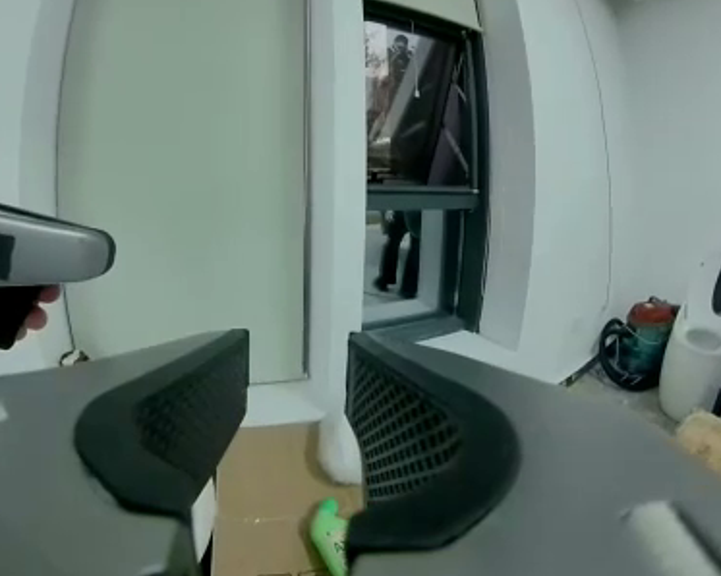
Ranking the surface at x=294, y=399 and the surface at x=58, y=271 by depth, the farther comes out as the surface at x=294, y=399.
Measured from the camera, the surface at x=256, y=464 is 63.6 cm away.
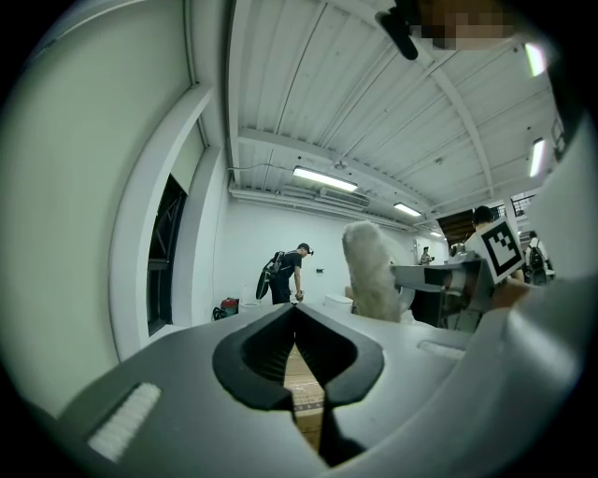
Ranking the surface at x=391, y=210 and the surface at x=355, y=189 by depth, the farther comes out as the surface at x=391, y=210.
Measured from the camera, the surface at x=196, y=155 is 131.0 cm away.
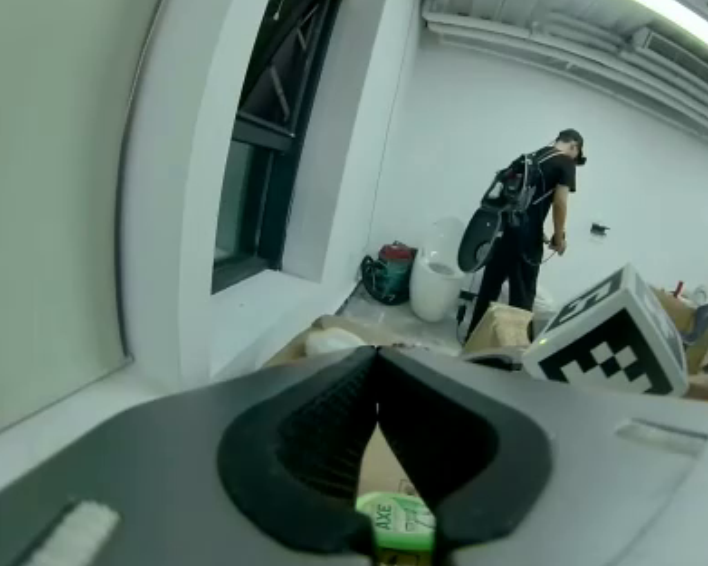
Ranking the surface at x=299, y=147 and the surface at x=220, y=170 by depth, the farther comes out as the surface at x=299, y=147.
Measured from the camera, the surface at x=172, y=129 is 39.4 cm away.
